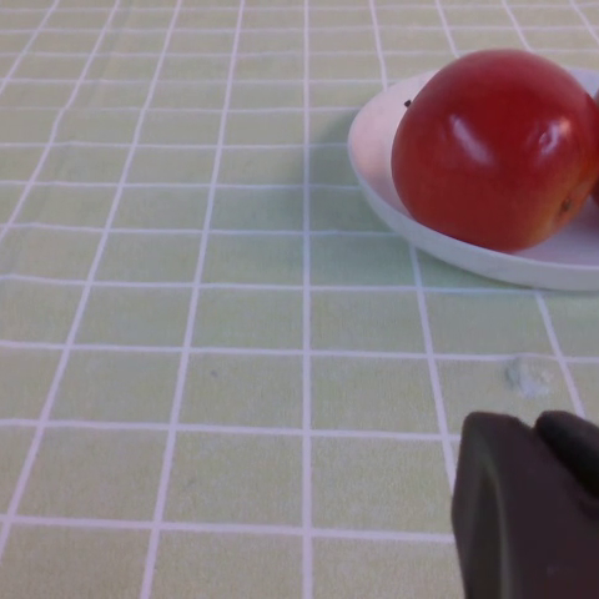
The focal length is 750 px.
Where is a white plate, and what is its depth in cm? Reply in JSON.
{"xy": [590, 256], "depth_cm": 32.7}
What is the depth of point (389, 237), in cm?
34.9
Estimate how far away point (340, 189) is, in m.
0.381
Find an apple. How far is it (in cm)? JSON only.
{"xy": [502, 140], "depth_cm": 28.4}
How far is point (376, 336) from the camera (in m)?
0.302
